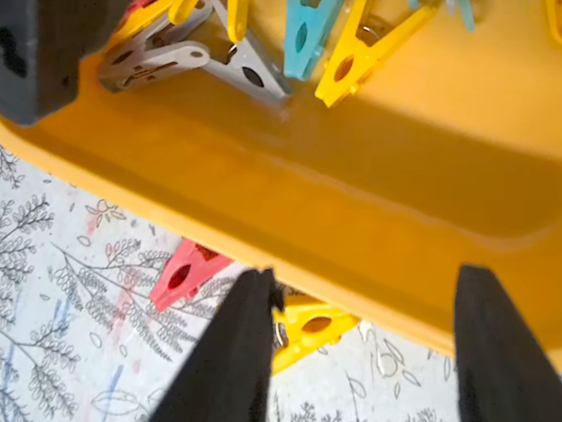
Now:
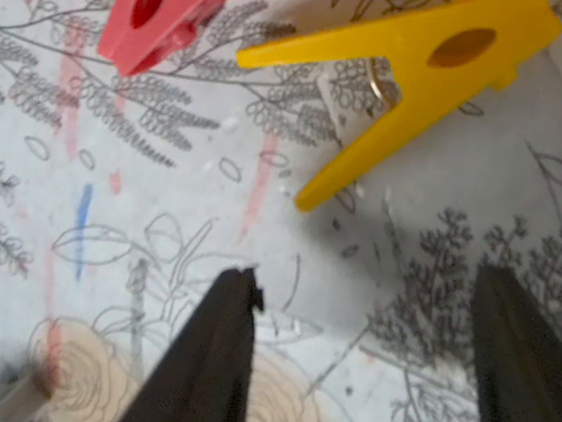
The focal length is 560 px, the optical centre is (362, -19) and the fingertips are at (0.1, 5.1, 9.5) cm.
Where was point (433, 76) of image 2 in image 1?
[305, 335]
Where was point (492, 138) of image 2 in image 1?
[330, 368]
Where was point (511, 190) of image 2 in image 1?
[336, 396]
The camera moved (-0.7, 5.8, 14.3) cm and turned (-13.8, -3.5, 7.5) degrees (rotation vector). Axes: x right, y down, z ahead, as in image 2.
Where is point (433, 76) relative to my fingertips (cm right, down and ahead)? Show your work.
Same point in image 1: (305, 335)
Lens distortion: small, but non-square pixels can throw off triangulation
Depth: about 9.5 cm
Right of the camera = (x - centre x) * depth / focal length = (433 - 362) * 9.5 / 560 = 1.2 cm
Down from the camera = (y - centre y) * depth / focal length = (76 - (-19)) * 9.5 / 560 = 1.6 cm
Offset = (right, down, depth) - fingertips = (1.2, 1.6, 9.5) - (0.1, 5.1, 9.5) = (1.1, -3.5, 0.0) cm
Between the fingers? no
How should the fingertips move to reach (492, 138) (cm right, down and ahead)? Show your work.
Same point in image 1: (330, 368)
Lens distortion: small
With the camera's turn undone = (330, 368) rotated by (13.8, 3.5, -7.5) degrees = (403, 193)
Parallax in x = 403 - 492 = -89 px
Pixels from centre = 403 - 362 = 41 px
Depth = (focal length * move right - pixels from centre * move ahead) / parallax = (560 * (-0.7) - 41 * 14.3) / (-89) = (-392 - 586.3) / (-89) = -978.3 / (-89) = 11.0 cm
Right of the camera: about 2.6 cm
Down from the camera: about 2.9 cm
Offset = (right, down, depth) - fingertips = (2.6, 2.9, 11.0) - (0.1, 5.1, 9.5) = (2.5, -2.2, 1.5) cm
Between the fingers? no
